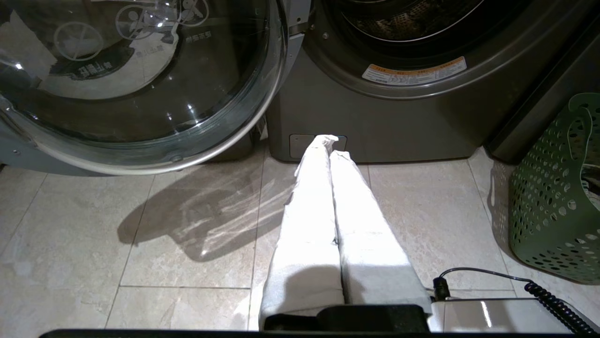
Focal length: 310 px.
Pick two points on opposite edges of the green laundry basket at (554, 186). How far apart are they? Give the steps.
Real span ≈ 39.1 cm
Edges: (554, 120), (554, 273)
Span in pixels = 273 - 120 = 153 px
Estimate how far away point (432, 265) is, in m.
0.82
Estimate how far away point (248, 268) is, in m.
0.81
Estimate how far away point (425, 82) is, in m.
0.75
